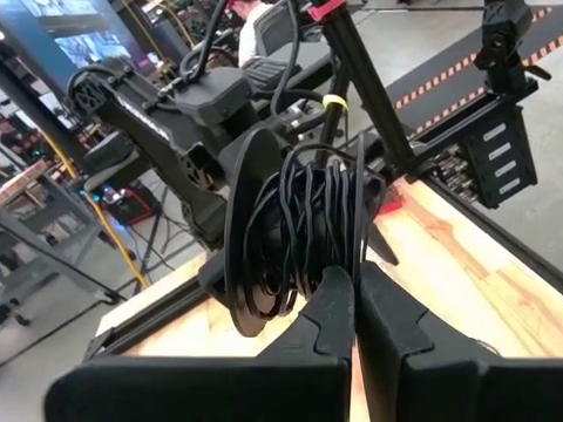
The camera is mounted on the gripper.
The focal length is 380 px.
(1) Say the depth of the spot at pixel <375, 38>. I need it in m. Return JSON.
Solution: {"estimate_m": 4.362}
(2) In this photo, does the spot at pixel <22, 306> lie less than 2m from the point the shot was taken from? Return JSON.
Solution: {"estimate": false}
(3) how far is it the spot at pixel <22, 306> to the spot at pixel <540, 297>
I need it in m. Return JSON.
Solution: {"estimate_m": 4.467}
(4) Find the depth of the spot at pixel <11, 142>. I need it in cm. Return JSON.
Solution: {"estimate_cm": 407.3}
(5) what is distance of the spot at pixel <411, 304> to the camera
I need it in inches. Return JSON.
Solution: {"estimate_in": 2.9}
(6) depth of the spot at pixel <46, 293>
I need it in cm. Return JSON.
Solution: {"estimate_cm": 379.8}
